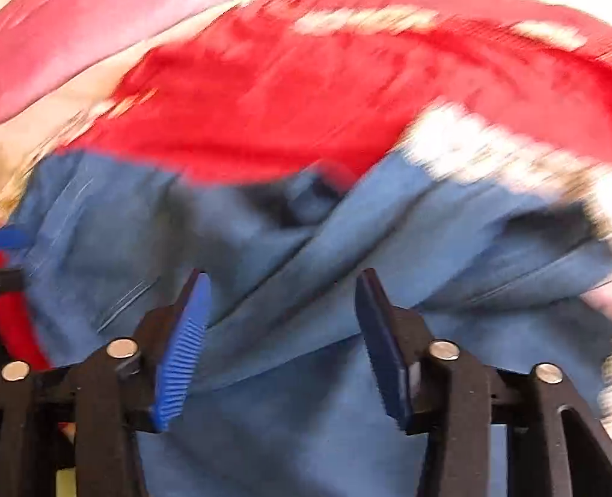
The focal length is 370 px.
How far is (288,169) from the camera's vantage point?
0.925 ft

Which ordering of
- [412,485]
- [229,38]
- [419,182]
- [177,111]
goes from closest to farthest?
[412,485] < [419,182] < [177,111] < [229,38]

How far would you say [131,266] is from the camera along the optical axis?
22.8 centimetres

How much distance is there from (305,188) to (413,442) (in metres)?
0.15

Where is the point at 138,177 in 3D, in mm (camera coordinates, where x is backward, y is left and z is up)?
(-265, 130, 53)

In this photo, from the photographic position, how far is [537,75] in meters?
0.31

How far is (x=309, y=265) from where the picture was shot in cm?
19.0

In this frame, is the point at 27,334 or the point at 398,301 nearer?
the point at 398,301

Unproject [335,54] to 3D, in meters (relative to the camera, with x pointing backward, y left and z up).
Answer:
(-0.381, -0.037, 0.219)

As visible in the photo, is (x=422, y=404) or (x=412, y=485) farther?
(x=412, y=485)

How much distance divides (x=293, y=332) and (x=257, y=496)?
3.56 inches

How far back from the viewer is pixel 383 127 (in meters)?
0.29

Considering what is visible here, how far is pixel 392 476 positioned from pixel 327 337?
0.08 meters

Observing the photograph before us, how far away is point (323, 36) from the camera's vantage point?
42.2cm

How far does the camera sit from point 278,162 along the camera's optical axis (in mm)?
290

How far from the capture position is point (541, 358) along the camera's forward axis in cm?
15.8

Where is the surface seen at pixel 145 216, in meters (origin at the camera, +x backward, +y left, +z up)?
(-0.247, 0.114, 0.021)

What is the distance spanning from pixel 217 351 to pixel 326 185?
11.1 centimetres

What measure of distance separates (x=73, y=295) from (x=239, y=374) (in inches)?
5.24

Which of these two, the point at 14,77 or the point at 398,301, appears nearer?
the point at 398,301

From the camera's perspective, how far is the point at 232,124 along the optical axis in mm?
336

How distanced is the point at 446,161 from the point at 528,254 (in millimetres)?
88

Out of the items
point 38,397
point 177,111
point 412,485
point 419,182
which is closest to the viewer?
point 38,397
